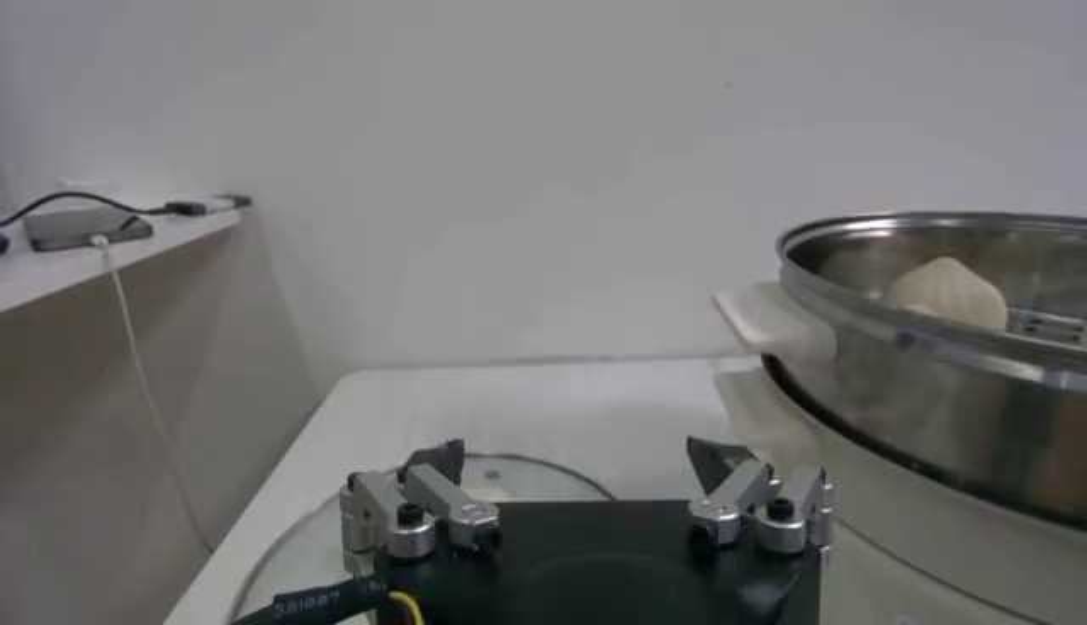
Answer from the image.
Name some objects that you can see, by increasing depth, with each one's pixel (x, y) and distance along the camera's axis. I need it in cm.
- metal steamer pot: [1001, 418], 21.9 cm
- white electric cooker: [934, 364], 23.3 cm

